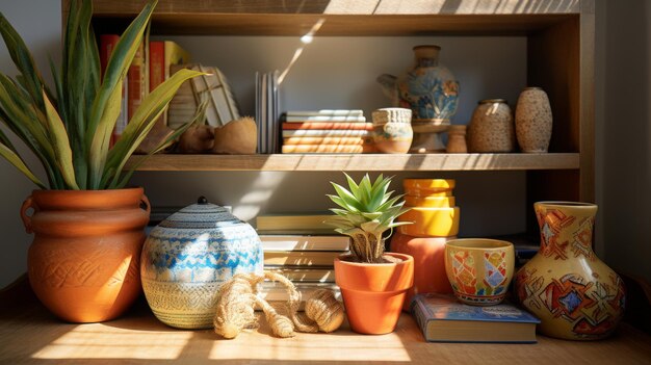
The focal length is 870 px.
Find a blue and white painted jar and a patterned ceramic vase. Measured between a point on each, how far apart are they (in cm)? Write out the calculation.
Blue and white painted jar: at (196, 262), depth ~ 143.3 cm
Patterned ceramic vase: at (570, 277), depth ~ 138.8 cm
Offset in the image plane ~ 60.7 cm
Depth offset = 143.3 - 138.8 = 4.5 cm
Distance = sqrt(offset in the image plane**2 + depth offset**2) = sqrt(60.7**2 + 4.5**2) = 60.9 cm
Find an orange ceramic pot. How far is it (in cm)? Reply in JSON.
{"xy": [85, 251], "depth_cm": 144.8}
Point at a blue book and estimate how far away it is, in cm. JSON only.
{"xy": [471, 320], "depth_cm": 138.0}
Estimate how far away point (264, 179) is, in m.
1.81
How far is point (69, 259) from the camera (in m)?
1.44
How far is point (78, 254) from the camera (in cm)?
144.6
